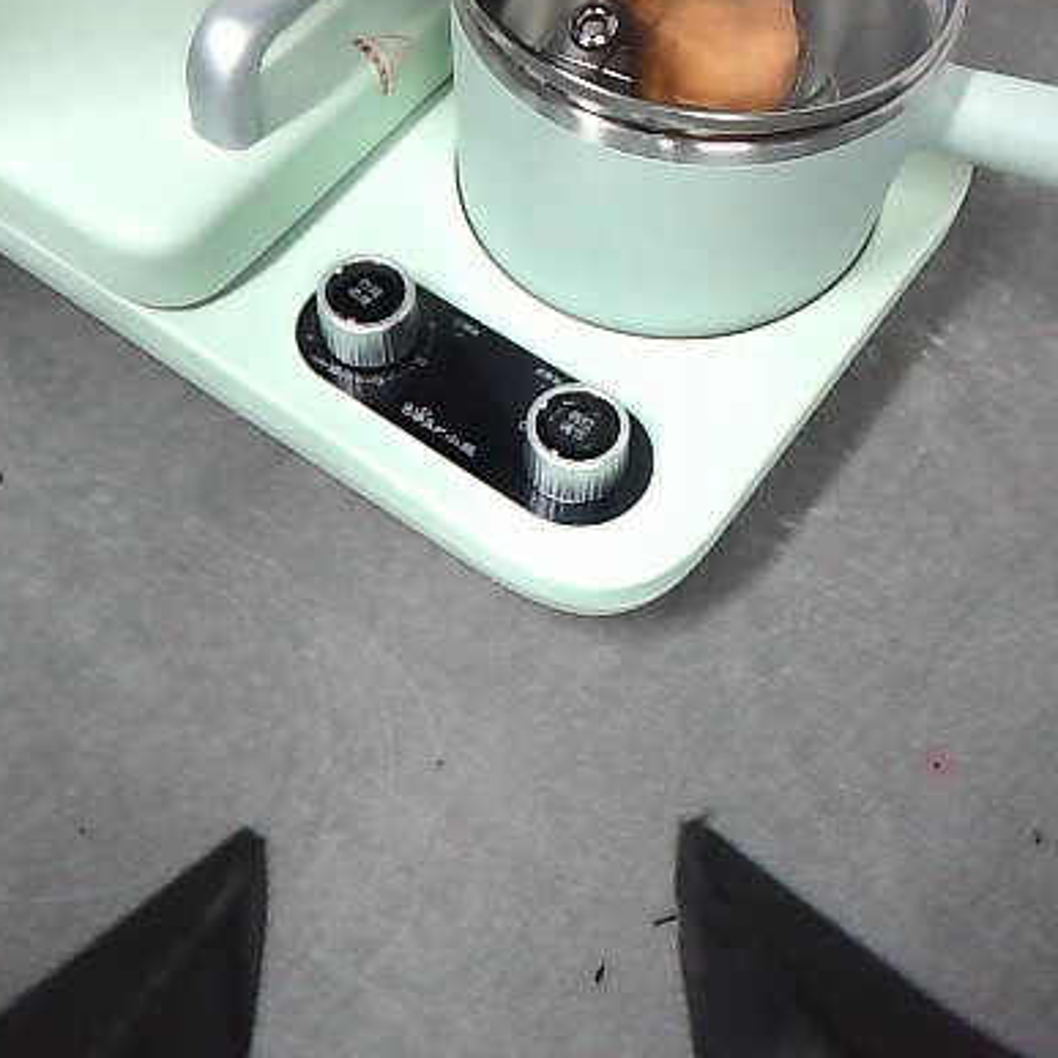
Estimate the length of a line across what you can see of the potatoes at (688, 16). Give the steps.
True span ≈ 4.9 cm
Opposite edges: (630, 16), (794, 16)
Span in pixels = 794 − 630 = 164 px
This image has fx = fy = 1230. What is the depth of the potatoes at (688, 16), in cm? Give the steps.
Distance = focal length × true span / span in pixels = 1230 × 4.9 / 164 = 36.8 cm
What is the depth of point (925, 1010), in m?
0.085
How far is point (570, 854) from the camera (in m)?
0.397
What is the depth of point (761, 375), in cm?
41.4
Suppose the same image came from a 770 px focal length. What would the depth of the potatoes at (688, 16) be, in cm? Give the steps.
Distance = focal length × true span / span in pixels = 770 × 4.9 / 164 = 23.0 cm
